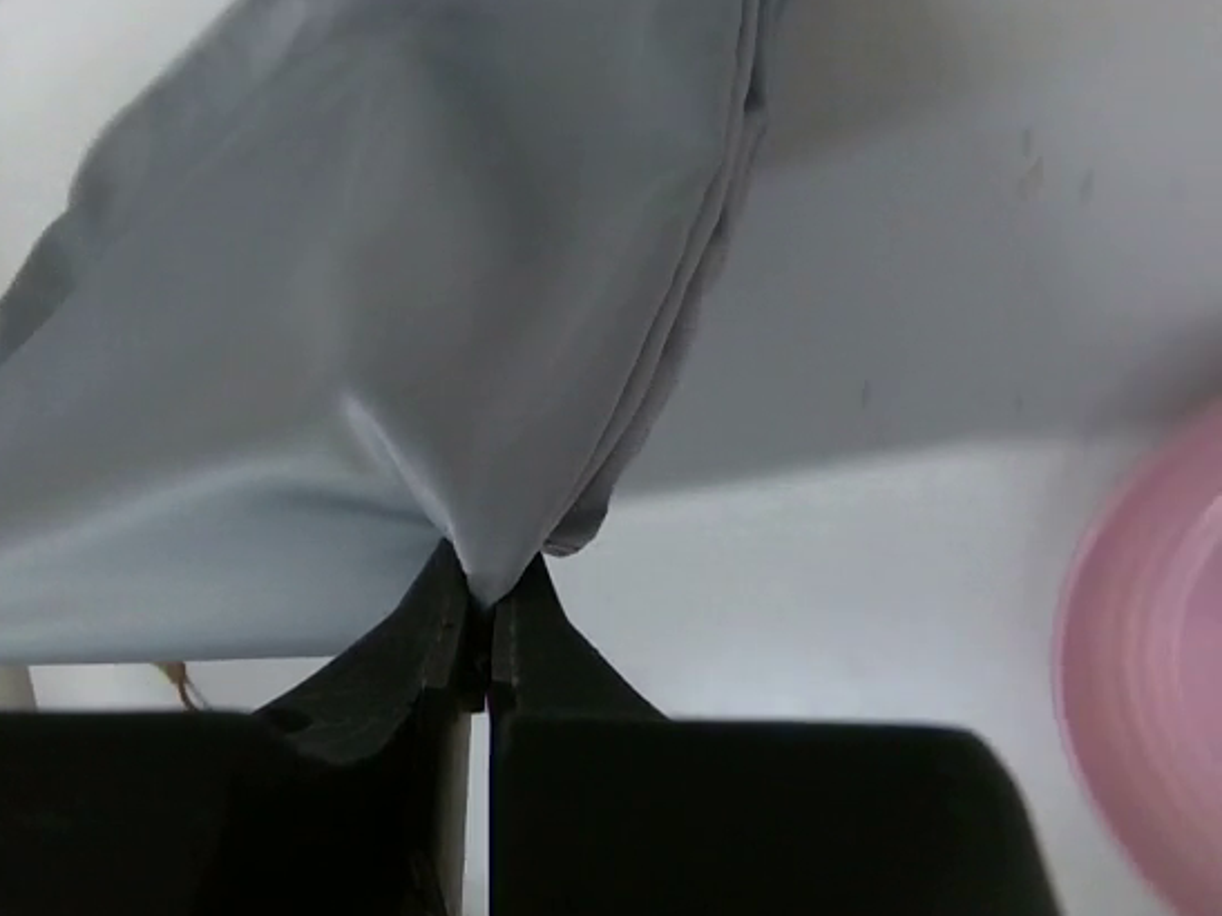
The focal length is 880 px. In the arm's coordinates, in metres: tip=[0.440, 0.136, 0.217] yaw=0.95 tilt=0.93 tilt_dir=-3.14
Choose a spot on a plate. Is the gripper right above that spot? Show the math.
Plate: pixel (1144, 678)
Where the gripper would land: (859, 429)
Error right in the image ≈ 0.086 m
Error up in the image ≈ -0.067 m
Image right, in the arm's axes = (cos(yaw), sin(yaw)) = (cos(0.95), sin(0.95)) = (0.582, 0.813)
Image up, in the arm's axes = (-sin(yaw), cos(yaw)) = (-0.813, 0.582)
Move = error right × image right + error up × image up = 0.086 × (0.582, 0.813) + (-0.067) × (-0.813, 0.582) = (0.105, 0.031) m
New position = tip + move = (0.440, 0.136) + (0.105, 0.031) = (0.545, 0.167) m
Length of the move = √(0.105² + 0.031²) = 0.109 m
Lined up (within 0.02 m)? 0.109 ≥ 0.02, so no
